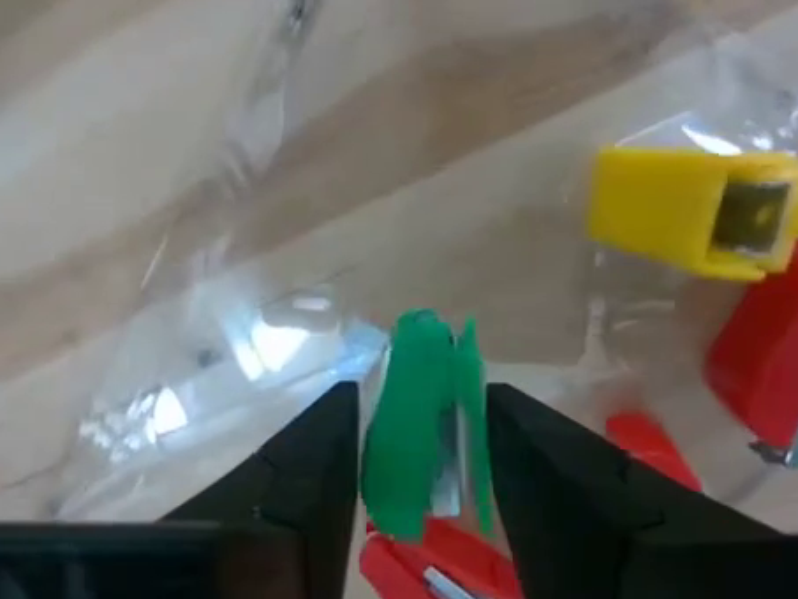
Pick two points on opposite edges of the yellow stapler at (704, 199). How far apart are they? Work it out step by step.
Physical span ≈ 1.8 cm
Edges: (702, 276), (706, 152)
Span in the image = √((706 - 702)² + (276 - 152)²) = 124 px
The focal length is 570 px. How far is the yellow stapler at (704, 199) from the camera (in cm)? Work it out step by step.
Distance from the camera = focal length × physical span / span in the image = 570 × 1.8 / 124 = 8.3 cm
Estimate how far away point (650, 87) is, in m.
0.11
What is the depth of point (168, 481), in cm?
15.8
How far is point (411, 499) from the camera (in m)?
0.10
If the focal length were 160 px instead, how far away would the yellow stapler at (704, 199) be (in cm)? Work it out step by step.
Distance from the camera = focal length × physical span / span in the image = 160 × 1.8 / 124 = 2.3 cm
